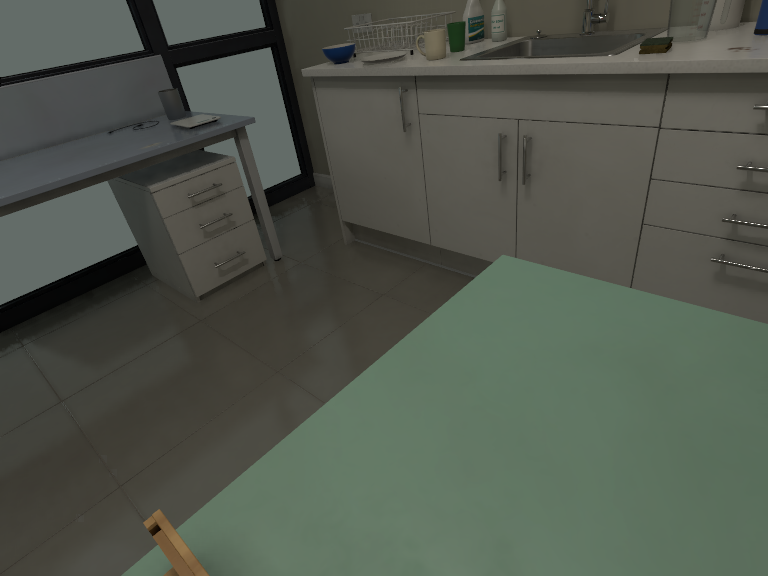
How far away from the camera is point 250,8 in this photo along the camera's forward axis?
9.184 feet

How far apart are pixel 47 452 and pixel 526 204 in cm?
187.9

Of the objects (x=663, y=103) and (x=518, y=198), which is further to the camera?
(x=518, y=198)

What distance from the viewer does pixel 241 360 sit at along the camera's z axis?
1848mm

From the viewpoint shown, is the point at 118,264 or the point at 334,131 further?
the point at 118,264

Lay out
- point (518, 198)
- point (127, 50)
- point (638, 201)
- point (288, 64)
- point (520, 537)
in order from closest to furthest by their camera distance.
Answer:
1. point (520, 537)
2. point (638, 201)
3. point (518, 198)
4. point (127, 50)
5. point (288, 64)

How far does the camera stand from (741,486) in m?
0.393

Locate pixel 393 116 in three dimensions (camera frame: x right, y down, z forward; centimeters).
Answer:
(3.9, -70.5, 189.7)

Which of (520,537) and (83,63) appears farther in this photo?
(83,63)

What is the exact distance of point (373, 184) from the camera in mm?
2181

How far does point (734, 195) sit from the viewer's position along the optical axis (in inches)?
48.55

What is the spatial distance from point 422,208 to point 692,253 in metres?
1.032

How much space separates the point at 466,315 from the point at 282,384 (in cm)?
120.2

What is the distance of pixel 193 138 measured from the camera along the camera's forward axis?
195.7 cm

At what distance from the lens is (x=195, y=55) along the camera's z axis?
102.26 inches

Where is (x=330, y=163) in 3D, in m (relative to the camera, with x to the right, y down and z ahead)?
(-0.269, -0.627, 2.324)

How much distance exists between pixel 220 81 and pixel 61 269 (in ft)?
4.596

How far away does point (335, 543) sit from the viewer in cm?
40.0

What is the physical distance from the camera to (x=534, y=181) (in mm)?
1609

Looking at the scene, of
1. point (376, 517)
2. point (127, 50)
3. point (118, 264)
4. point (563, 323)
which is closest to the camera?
point (376, 517)

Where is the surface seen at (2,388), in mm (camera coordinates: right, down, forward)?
(-1579, 416, 1910)

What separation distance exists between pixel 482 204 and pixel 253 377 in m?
1.107

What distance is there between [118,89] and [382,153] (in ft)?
4.711
